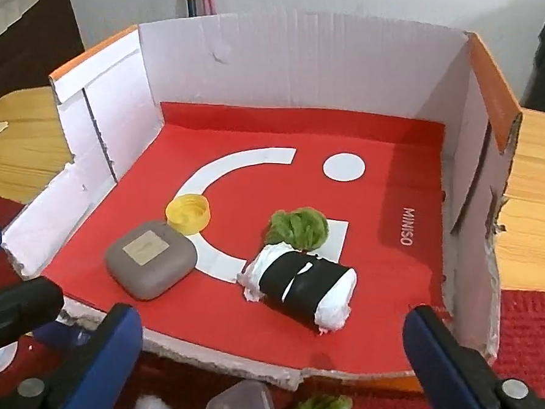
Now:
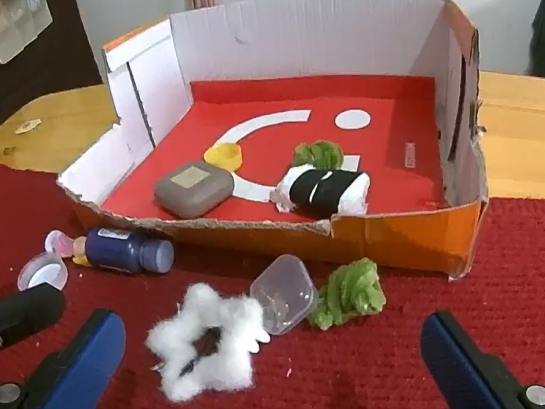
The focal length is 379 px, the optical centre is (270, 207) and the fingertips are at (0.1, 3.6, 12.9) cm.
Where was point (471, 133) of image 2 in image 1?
[487, 231]
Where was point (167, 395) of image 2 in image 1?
out of view
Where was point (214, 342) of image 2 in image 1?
out of view
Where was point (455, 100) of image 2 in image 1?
[470, 164]
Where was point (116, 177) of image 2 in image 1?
[69, 224]
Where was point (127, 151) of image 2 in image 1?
[83, 193]
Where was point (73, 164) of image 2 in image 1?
[18, 218]
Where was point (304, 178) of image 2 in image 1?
[278, 264]
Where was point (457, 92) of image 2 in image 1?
[474, 159]
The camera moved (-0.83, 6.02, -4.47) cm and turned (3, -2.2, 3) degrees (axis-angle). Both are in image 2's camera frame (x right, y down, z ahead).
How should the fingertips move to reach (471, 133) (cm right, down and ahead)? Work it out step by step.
Match in image 1: (487, 231)
Lens distortion: too large to triangulate
Depth ~ 20.5 cm
Right of the camera ~ 12.3 cm
Down from the camera ~ -4.5 cm
Offset = (right, down, depth) - fingertips = (12.3, -4.5, 20.5) - (0.1, 3.6, 12.9) = (12.2, -8.1, 7.6) cm
If I closed now, would that point be between the fingertips? no
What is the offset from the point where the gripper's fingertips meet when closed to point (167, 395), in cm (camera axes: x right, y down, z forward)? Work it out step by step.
Match in image 1: out of view, so can't triangulate
Depth ~ 16.1 cm
Right of the camera ~ -4.9 cm
Down from the camera ~ 9.0 cm
Offset = (right, down, depth) - fingertips = (-4.9, 9.0, 16.1) - (0.1, 3.6, 12.9) = (-5.0, 5.4, 3.2) cm
If I closed now, would that point be between the fingertips? no
